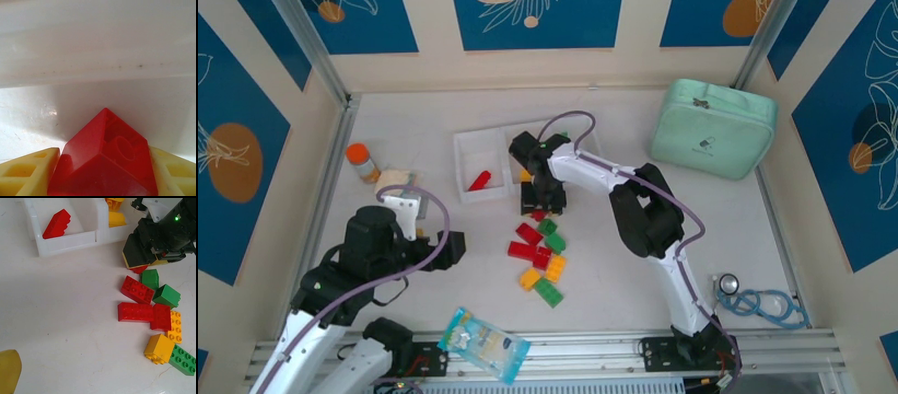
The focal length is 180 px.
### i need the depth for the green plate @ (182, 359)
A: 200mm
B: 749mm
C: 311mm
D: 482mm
C

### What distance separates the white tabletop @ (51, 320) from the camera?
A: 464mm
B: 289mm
B

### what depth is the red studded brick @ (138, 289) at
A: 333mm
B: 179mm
A

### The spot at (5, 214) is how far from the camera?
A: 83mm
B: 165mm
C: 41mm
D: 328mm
D

